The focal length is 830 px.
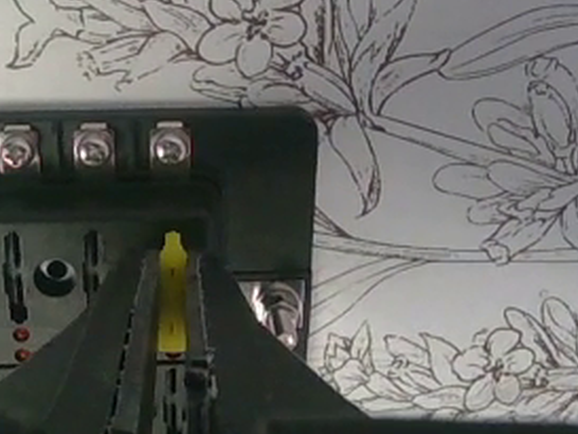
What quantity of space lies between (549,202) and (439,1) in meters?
0.053

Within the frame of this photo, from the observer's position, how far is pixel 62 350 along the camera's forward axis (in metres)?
0.093

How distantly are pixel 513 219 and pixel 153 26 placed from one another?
9.0cm

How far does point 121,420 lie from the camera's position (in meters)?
0.076

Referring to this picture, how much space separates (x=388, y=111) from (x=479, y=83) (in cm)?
2.0

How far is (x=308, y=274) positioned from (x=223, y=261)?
2.0 centimetres

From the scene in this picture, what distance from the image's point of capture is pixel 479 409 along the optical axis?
0.210 m

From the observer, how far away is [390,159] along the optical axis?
18.1 cm

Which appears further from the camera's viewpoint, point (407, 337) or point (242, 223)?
point (407, 337)

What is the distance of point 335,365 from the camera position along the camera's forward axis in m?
0.199

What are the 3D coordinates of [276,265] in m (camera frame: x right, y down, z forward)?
(-0.003, 0.010, 0.178)

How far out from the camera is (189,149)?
0.541 ft

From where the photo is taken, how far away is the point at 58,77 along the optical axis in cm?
16.2

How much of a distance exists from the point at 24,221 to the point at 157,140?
0.030 metres

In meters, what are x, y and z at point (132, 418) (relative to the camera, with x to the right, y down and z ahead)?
(-0.015, 0.019, 0.079)

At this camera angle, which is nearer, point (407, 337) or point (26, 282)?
point (26, 282)

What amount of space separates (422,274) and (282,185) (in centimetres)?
4.2

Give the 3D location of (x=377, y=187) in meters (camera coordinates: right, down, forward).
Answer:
(0.019, -0.007, 0.183)

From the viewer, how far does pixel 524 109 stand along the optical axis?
182 mm

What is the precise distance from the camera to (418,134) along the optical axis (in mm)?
180
